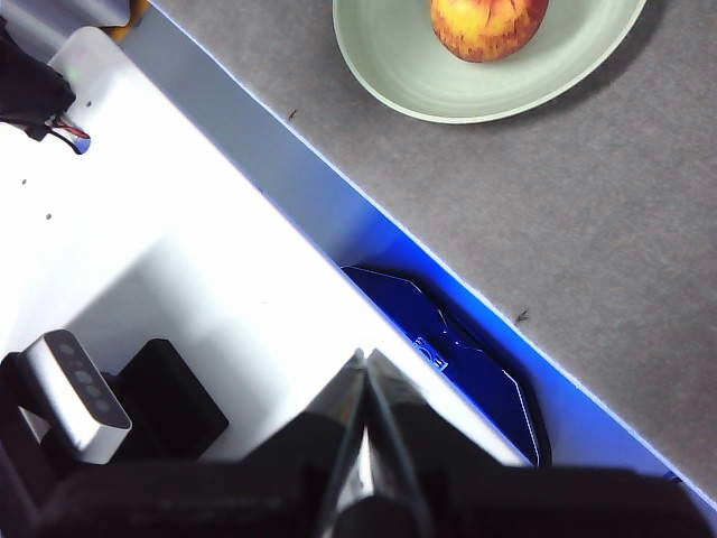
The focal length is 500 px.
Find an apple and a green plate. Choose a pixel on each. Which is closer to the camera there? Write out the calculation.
Apple: at (482, 30), depth ~ 28.2 cm
Green plate: at (392, 50), depth ~ 35.8 cm
Comparison: 28.2 < 35.8
Closer to the camera: apple
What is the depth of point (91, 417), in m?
0.259
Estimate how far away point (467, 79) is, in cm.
33.4
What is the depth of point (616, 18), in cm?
29.6
